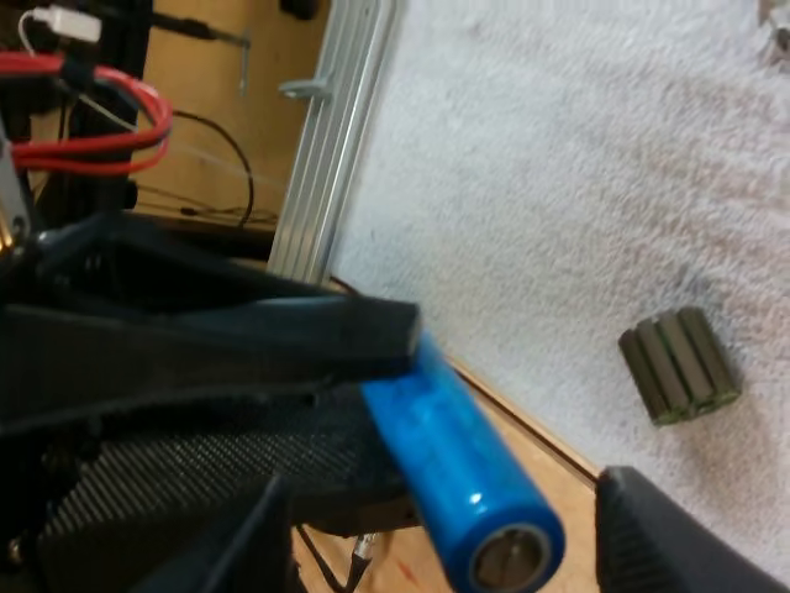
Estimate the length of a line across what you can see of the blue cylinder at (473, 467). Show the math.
Actual size ≈ 1.7 cm
Edge pixels: (417, 508), (505, 446)
Apparent size = √((505 - 417)² + (508 - 446)²) = 108 px
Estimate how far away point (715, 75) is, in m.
0.35
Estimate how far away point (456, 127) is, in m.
0.51
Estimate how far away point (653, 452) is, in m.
0.37
